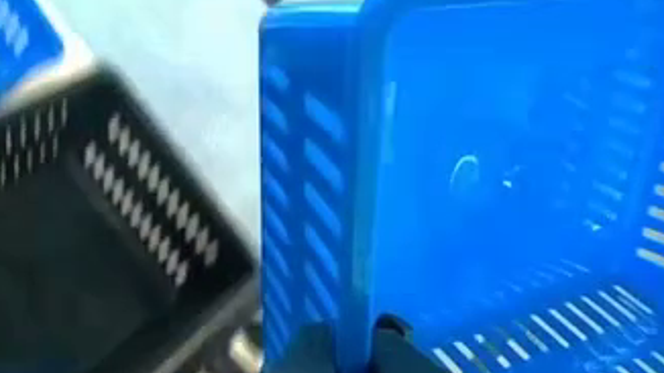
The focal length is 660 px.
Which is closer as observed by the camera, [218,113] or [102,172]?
[102,172]

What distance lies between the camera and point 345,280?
0.286 feet

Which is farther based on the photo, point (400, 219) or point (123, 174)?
point (123, 174)

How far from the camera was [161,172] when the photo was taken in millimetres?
283

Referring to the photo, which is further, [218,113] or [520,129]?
[218,113]

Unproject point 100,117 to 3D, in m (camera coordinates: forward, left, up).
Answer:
(0.283, 0.101, 0.030)

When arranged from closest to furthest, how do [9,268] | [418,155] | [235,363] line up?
[418,155], [9,268], [235,363]

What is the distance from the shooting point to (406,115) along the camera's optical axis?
0.160 metres

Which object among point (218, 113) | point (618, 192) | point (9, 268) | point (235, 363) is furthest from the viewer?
point (218, 113)

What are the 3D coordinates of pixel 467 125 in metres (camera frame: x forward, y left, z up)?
(0.173, -0.034, 0.015)

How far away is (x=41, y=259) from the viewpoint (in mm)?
282

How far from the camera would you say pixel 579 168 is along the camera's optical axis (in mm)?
200

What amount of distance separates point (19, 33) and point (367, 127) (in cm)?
24.6

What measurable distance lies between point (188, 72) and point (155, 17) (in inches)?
6.40

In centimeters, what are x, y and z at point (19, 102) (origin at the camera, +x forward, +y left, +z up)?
(24.2, 11.8, 3.2)

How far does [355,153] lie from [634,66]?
0.143 meters

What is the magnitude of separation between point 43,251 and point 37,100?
7.2 cm

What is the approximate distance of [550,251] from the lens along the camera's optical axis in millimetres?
205

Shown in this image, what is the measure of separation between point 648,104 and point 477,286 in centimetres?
7.5

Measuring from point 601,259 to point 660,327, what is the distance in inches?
1.04

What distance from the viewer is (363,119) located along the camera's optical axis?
8.1 cm

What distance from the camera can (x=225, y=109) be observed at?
1.682 m

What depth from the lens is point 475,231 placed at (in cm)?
18.6
